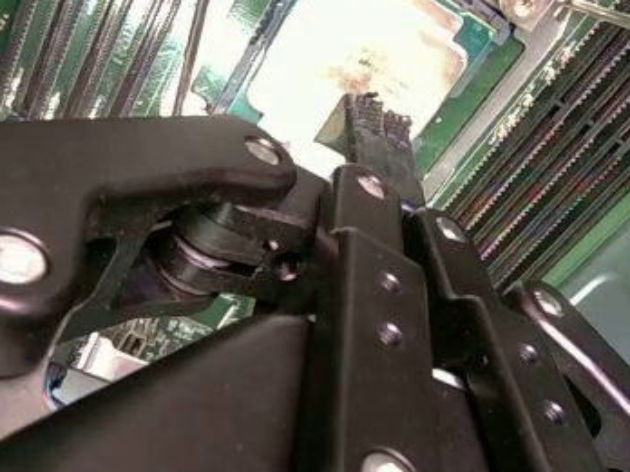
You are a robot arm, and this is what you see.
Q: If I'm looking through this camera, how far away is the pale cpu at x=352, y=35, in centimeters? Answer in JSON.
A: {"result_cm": 16.9}
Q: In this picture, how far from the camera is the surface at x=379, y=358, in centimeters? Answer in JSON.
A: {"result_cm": 8.3}
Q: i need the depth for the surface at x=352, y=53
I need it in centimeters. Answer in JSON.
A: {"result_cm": 17.2}
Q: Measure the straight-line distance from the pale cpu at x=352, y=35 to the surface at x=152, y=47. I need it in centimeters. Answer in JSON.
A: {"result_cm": 4.9}
